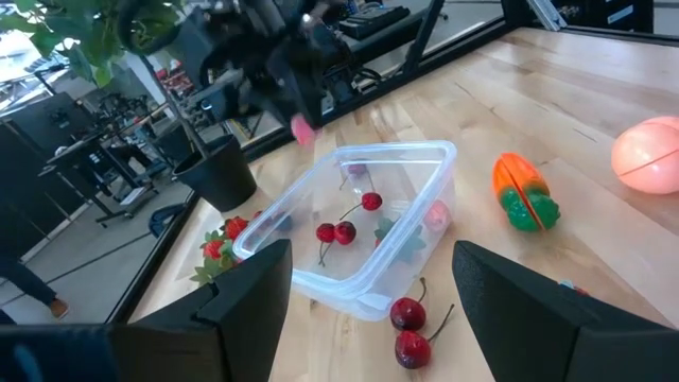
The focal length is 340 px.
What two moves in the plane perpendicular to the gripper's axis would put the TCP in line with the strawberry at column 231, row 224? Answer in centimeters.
left by 16.1 cm, down by 14.2 cm
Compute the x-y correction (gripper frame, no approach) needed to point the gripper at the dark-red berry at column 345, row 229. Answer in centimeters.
left by 0.8 cm, down by 9.7 cm
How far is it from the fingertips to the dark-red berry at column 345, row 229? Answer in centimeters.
around 23.9 cm
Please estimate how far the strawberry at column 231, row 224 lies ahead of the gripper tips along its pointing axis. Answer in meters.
around 0.324 m
